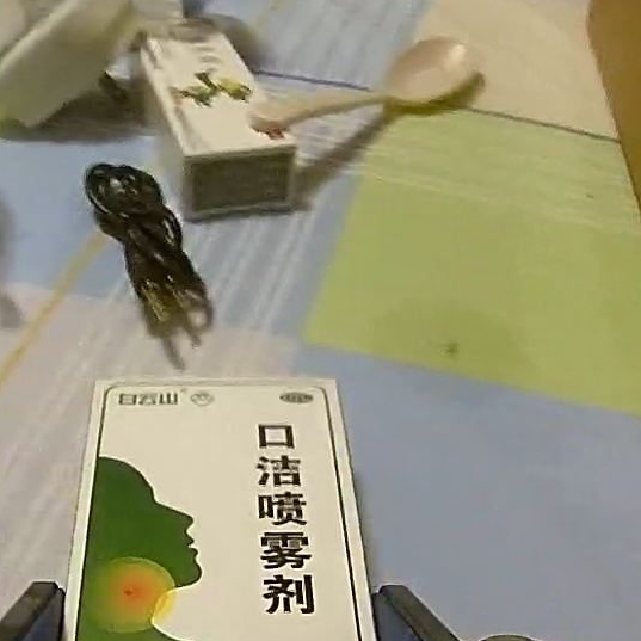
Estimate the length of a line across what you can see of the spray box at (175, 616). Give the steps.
Real size ≈ 4.5 cm
Edge pixels: (67, 618), (371, 614)
Apparent size = √((371 − 67)² + (618 − 614)²) = 304 px
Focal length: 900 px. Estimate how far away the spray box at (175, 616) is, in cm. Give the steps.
Distance from the camera = focal length × real size / apparent size = 900 × 4.5 / 304 = 13.3 cm
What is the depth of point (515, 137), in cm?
34.7
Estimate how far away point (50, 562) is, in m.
0.20
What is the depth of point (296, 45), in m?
0.40
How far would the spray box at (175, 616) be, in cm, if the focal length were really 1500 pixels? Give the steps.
Distance from the camera = focal length × real size / apparent size = 1500 × 4.5 / 304 = 22.2 cm
